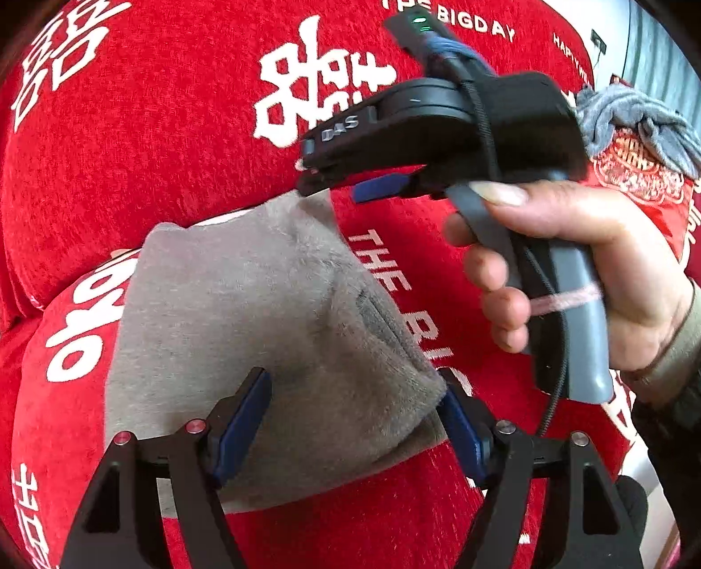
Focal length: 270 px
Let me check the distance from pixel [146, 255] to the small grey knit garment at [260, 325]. About 15.6cm
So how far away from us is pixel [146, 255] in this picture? About 21.6cm
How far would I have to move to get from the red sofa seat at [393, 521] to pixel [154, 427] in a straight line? About 15.2cm
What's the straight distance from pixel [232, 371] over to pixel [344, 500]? About 10.5cm
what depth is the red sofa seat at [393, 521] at About 11.5cm
